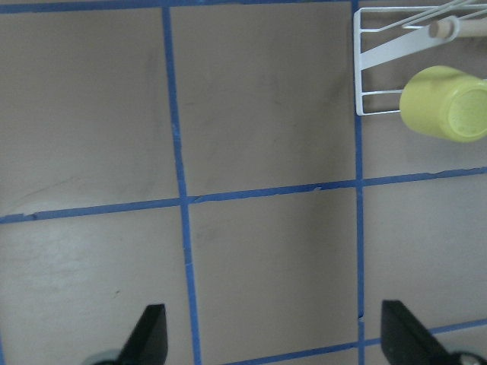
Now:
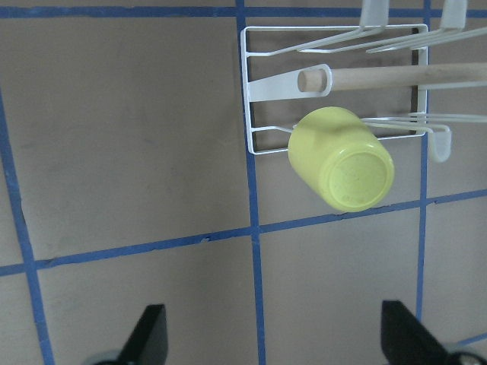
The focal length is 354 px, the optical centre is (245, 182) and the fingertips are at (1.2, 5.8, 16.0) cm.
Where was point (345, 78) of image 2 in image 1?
[467, 26]
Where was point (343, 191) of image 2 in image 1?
[459, 123]
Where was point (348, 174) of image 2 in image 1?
[463, 108]
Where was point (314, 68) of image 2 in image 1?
[444, 19]
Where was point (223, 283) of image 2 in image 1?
[330, 228]
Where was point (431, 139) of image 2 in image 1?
out of view
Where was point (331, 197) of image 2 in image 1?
[449, 127]
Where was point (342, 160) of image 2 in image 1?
[459, 96]
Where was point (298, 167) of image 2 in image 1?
[412, 113]
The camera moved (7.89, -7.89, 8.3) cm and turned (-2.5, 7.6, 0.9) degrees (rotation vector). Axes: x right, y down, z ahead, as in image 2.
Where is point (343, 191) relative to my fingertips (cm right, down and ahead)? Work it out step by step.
Same point in image 1: (459, 123)
Lens distortion: small
Without the rotation = (459, 123) rotated by (2.5, -7.6, -0.9) degrees = (400, 109)
Shift in y = 109 − 191 = -82 px
Pixels from centre = 109 − 182 = -73 px
Depth = (focal length × move down − pixels from centre × move ahead) / shift = (354 × (-7.89) − (-73) × 8.3) / (-82) = (-2793.06 − (-605.9)) / (-82) = -2187.16 / (-82) = 26.7 cm
Right of the camera = (x − centre x) × depth / focal length = (343 − 245) × 26.7 / 354 = 7.4 cm
Down from the camera = (y − centre y) × depth / focal length = (191 − 182) × 26.7 / 354 = 0.7 cm
Offset = (right, down, depth) − fingertips = (7.4, 0.7, 26.7) − (1.2, 5.8, 16.0) = (6.2, -5.1, 10.7) cm
If I closed now, would that point be between the fingertips? no
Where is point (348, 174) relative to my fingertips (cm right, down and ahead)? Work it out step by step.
Same point in image 1: (463, 108)
Lens distortion: small
Without the rotation = (463, 108) rotated by (2.5, -7.6, -0.9) degrees = (403, 94)
Shift in y = 94 − 174 = -80 px
Pixels from centre = 94 − 182 = -88 px
Depth = (focal length × move down − pixels from centre × move ahead) / shift = (354 × (-7.89) − (-88) × 8.3) / (-80) = (-2793.06 − (-730.4)) / (-80) = -2062.66 / (-80) = 25.8 cm
Right of the camera = (x − centre x) × depth / focal length = (348 − 245) × 25.8 / 354 = 7.5 cm
Down from the camera = (y − centre y) × depth / focal length = (174 − 182) × 25.8 / 354 = -0.6 cm
Offset = (right, down, depth) − fingertips = (7.5, -0.6, 25.8) − (1.2, 5.8, 16.0) = (6.3, -6.4, 9.8) cm
If I closed now, would that point be between the fingertips? no
